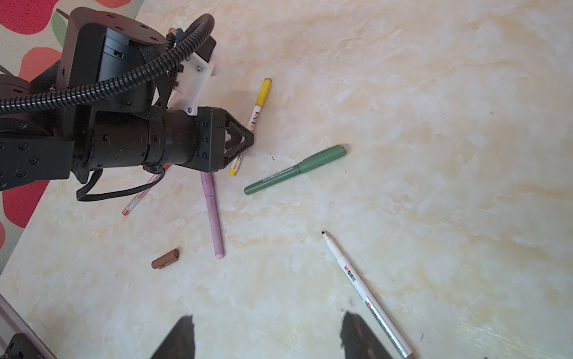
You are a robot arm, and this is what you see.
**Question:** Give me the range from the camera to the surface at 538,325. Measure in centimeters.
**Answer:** 25 centimeters or so.

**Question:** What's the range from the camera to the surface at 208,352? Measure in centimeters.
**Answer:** 35 centimeters or so.

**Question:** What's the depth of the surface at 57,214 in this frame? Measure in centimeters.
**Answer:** It's 56 centimeters away.

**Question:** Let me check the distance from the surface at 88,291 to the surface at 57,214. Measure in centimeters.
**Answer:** The distance is about 20 centimeters.

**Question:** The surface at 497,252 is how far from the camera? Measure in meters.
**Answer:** It's about 0.27 meters away.

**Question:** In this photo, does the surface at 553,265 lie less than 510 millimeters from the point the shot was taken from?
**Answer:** yes

